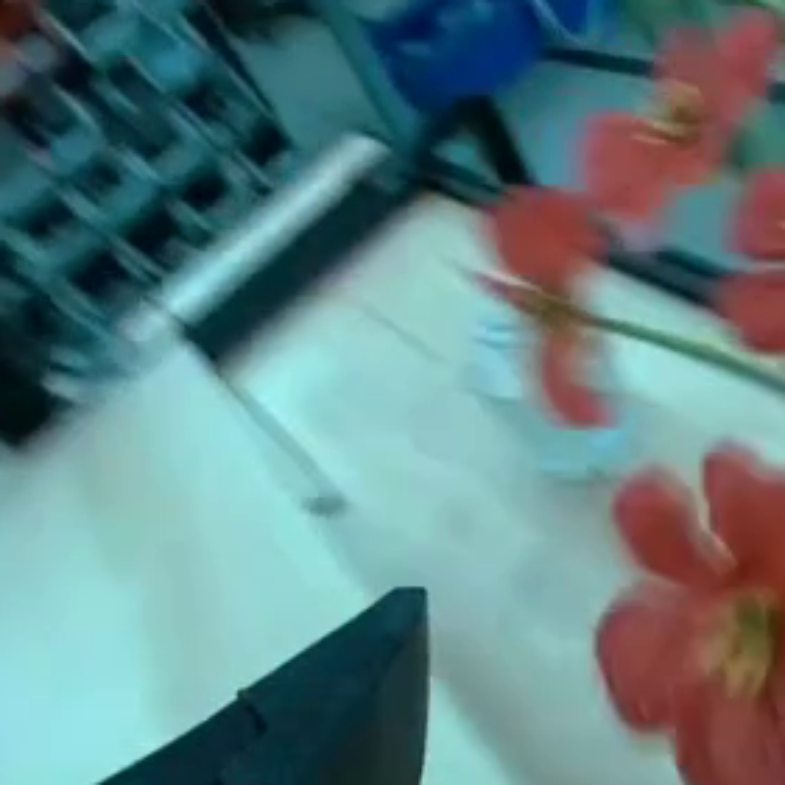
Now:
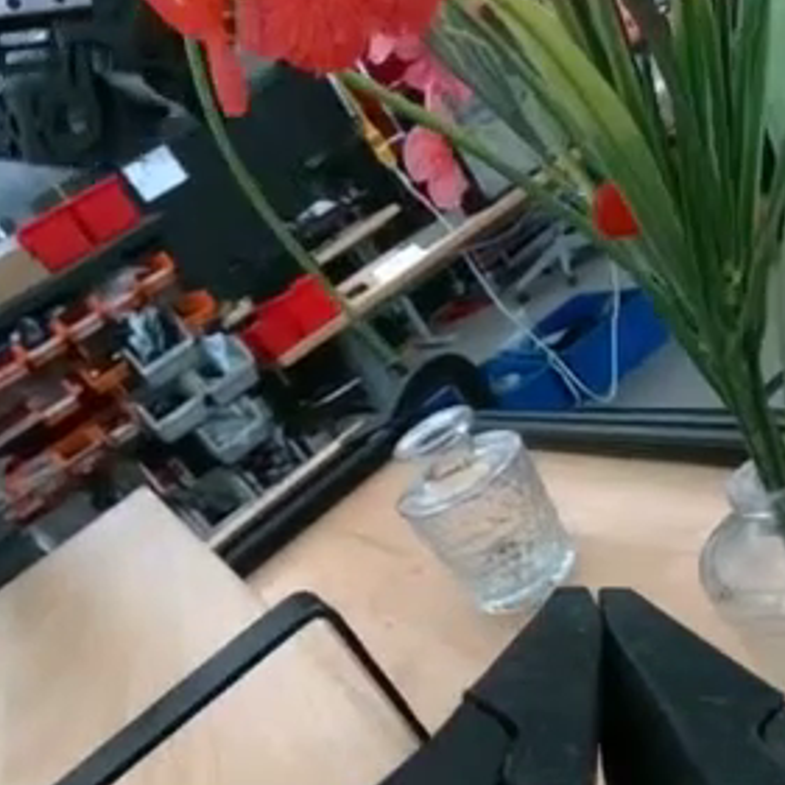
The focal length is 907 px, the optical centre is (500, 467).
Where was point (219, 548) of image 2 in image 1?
[220, 304]
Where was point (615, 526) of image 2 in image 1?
[681, 396]
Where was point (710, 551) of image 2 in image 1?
out of view
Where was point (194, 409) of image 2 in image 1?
[120, 28]
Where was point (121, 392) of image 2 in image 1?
[31, 1]
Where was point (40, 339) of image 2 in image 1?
out of view
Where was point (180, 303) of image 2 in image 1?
out of view
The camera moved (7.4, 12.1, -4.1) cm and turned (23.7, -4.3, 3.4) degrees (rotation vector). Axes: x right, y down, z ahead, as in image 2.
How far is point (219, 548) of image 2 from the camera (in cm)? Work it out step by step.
Match in image 1: (220, 304)
Lens distortion: small
Without the rotation = (220, 304) rotated by (-23.7, 4.3, -3.4) degrees = (292, 699)
Shift in y = 699 - 548 = 151 px
Pixels from centre = 699 - 467 = 232 px
Depth = (focal length · move down - pixels from centre · move ahead) / shift = (907 · 12.1 - 232 · (-4.1)) / 151 = (10974.7 - (-951.2)) / 151 = 11925.9 / 151 = 79.0 cm
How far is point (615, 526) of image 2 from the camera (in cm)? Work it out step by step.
Match in image 1: (681, 396)
Lens distortion: small
Without the rotation = (681, 396) rotated by (-23.7, 4.3, -3.4) degrees = (773, 772)
Shift in y = 772 - 526 = 246 px
Pixels from centre = 772 - 467 = 305 px
Depth = (focal length · move down - pixels from centre · move ahead) / shift = (907 · 12.1 - 305 · (-4.1)) / 246 = (10974.7 - (-1250.5)) / 246 = 12225.2 / 246 = 49.7 cm
